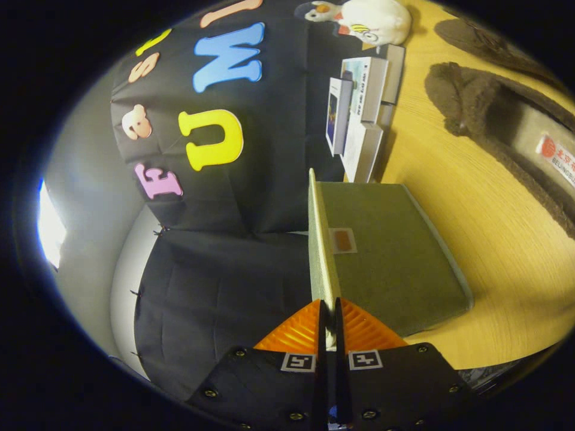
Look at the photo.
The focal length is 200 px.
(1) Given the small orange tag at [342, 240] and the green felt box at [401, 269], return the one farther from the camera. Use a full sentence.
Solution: Of the small orange tag at [342, 240] and the green felt box at [401, 269], the more distant from the viewpoint is the small orange tag.
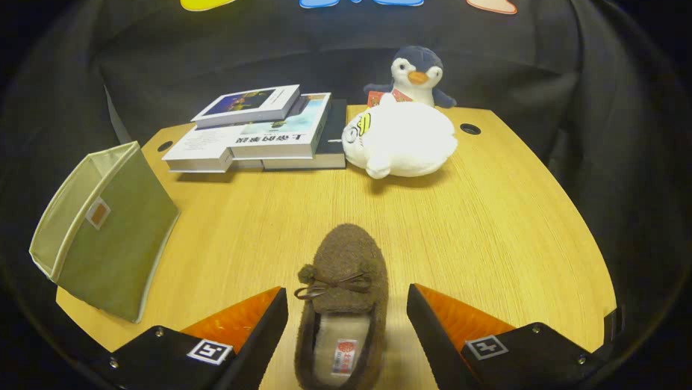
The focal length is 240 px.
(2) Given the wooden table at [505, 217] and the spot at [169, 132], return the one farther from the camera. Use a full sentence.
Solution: Of the wooden table at [505, 217] and the spot at [169, 132], the more distant from the viewpoint is the spot at [169, 132].
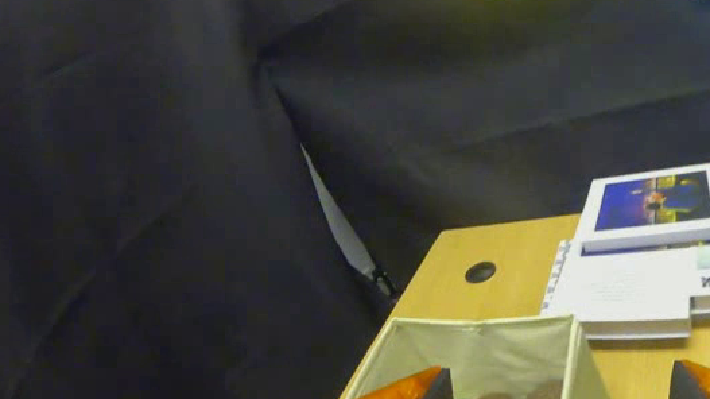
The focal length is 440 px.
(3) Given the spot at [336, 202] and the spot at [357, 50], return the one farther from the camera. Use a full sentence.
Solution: Of the spot at [336, 202] and the spot at [357, 50], the more distant from the viewpoint is the spot at [336, 202].
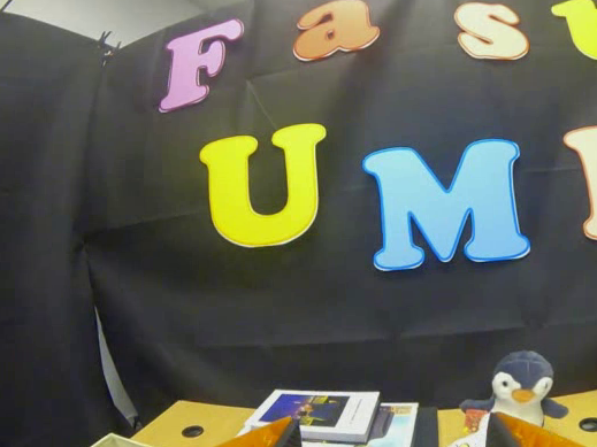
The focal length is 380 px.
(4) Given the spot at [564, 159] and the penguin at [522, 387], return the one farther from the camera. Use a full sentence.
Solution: Of the spot at [564, 159] and the penguin at [522, 387], the more distant from the viewpoint is the spot at [564, 159].
